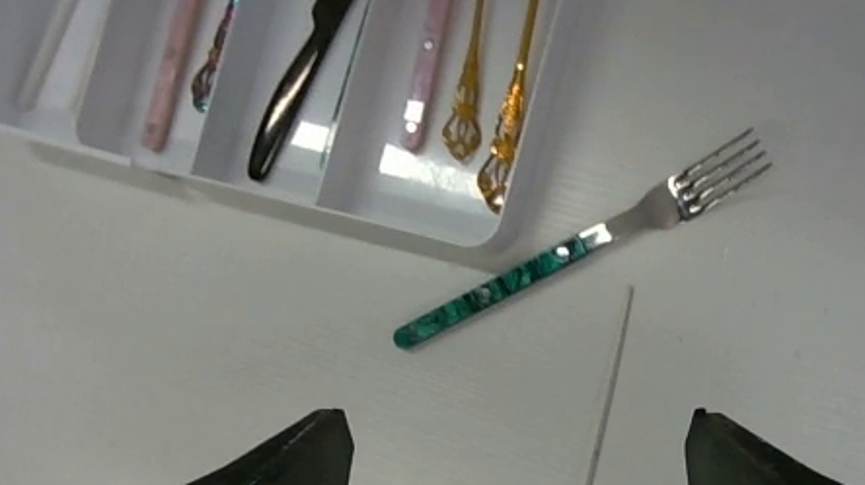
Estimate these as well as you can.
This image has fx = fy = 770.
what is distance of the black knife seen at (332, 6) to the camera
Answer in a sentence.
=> The black knife seen at (332, 6) appears at a camera distance of 43.8 cm.
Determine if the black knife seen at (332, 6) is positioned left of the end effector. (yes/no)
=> yes
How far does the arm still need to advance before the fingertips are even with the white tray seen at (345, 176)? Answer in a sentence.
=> Along where the gripper points, the separation between its tips and the white tray seen at (345, 176) is 25.7 cm.
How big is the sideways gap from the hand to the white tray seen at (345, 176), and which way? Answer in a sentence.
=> The off-center distance of the white tray seen at (345, 176) from the gripper centerline is 9.5 cm to the left.
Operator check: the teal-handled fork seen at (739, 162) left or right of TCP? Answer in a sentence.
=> For alignment with the teal-handled fork seen at (739, 162), the direction of travel is right.
